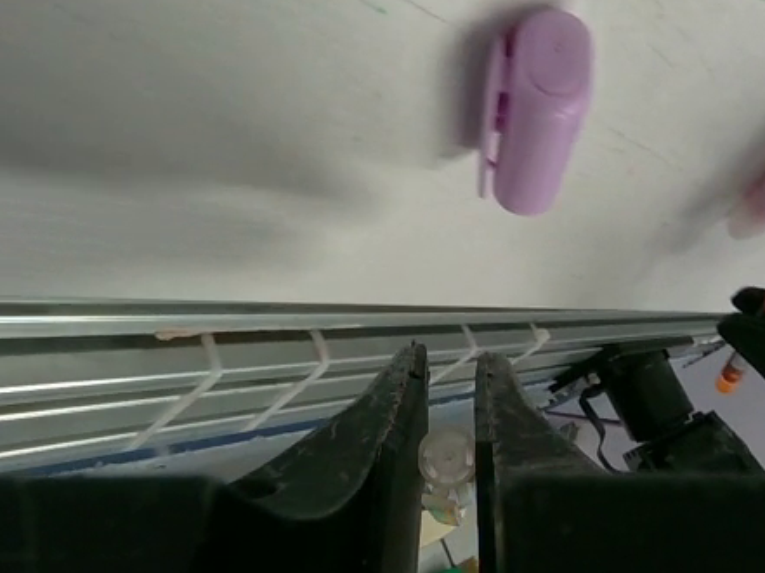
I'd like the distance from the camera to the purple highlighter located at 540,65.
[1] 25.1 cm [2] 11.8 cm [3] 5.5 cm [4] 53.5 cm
2
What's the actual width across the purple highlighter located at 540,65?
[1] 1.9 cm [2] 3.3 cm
1
